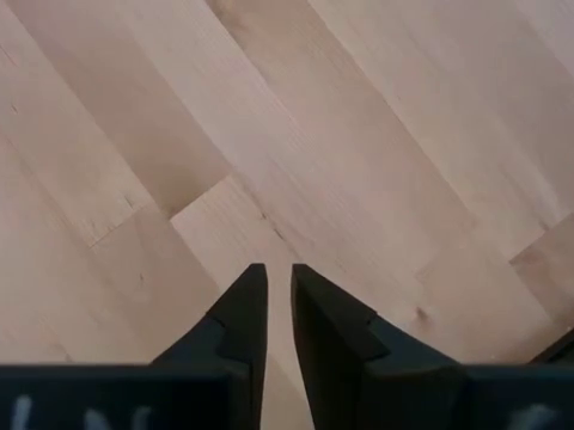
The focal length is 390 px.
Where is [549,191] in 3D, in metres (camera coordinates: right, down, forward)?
(0.151, -0.013, 0.238)

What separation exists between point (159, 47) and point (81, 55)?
1.78 inches

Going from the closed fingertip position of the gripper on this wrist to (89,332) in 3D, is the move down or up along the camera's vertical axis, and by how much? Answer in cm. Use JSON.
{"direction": "down", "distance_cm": 4.9}

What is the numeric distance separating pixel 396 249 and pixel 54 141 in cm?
20.7

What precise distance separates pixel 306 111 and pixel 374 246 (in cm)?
8.7

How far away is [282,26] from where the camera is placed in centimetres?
22.3

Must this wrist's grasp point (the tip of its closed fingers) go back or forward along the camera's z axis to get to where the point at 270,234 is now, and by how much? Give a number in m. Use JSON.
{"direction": "forward", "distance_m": 0.112}

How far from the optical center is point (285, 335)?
22.3 centimetres

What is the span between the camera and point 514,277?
9.31 inches

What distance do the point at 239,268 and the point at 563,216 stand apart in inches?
7.50

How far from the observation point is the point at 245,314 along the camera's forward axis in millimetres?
71

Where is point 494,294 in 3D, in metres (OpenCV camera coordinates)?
(0.119, 0.046, 0.235)

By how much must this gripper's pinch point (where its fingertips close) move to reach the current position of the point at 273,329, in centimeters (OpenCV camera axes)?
(-0.8, 4.7, 11.2)

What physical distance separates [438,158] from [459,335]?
10.3 centimetres

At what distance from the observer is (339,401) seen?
0.07 meters

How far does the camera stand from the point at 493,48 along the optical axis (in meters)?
0.23

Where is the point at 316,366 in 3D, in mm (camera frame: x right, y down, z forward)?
(6, 32, 82)

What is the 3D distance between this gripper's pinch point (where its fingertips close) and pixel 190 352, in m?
0.05

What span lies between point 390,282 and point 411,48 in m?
0.14

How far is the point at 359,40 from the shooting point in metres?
0.23

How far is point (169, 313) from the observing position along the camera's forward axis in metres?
0.21

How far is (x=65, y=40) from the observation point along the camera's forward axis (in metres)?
0.21
